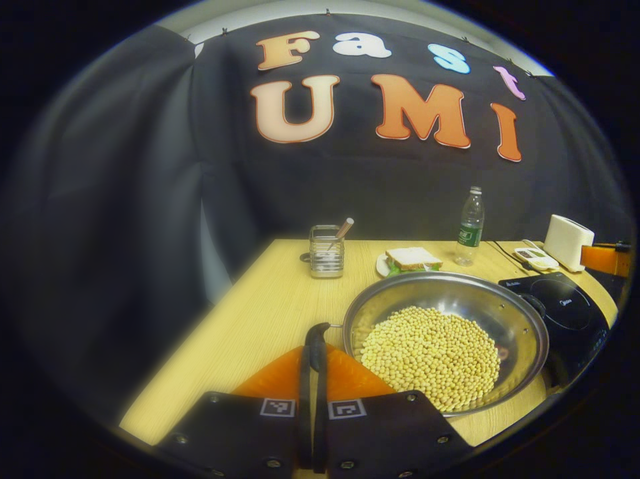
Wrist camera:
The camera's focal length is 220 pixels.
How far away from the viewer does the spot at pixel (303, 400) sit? Along the camera's viewing axis, the spot at pixel (303, 400) is 7 cm out.
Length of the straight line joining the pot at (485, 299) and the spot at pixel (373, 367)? As the crow flies, the pot at (485, 299) to the spot at pixel (373, 367) is 23 cm.
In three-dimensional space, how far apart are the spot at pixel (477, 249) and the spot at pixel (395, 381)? The real-world distance between the spot at pixel (477, 249) and the spot at pixel (395, 381) is approximately 45 cm.
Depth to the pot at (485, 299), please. The depth of the pot at (485, 299) is 26 cm.
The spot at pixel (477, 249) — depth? The z-distance from the camera to the spot at pixel (477, 249) is 44 cm.
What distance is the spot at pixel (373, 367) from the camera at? Seen from the camera, the spot at pixel (373, 367) lies at a depth of 20 cm.
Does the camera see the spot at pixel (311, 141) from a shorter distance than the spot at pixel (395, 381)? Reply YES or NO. NO.
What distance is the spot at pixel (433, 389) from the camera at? The spot at pixel (433, 389) has a depth from the camera of 15 cm.
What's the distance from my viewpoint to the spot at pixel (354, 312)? The distance between the lens and the spot at pixel (354, 312) is 23 cm.
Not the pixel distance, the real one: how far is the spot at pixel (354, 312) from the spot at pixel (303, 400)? The distance separating the spot at pixel (354, 312) and the spot at pixel (303, 400) is roughly 17 cm.
